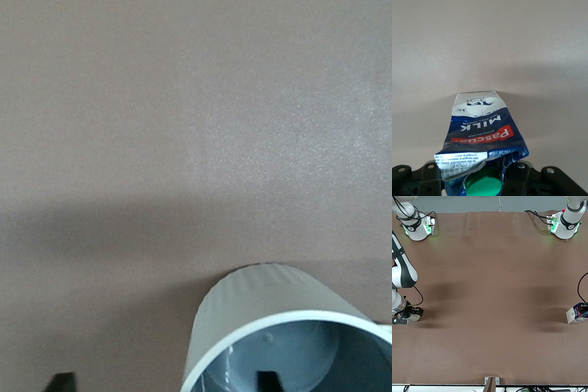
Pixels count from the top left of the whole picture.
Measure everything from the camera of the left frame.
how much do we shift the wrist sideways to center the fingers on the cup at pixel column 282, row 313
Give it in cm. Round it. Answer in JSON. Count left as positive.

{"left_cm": -4}

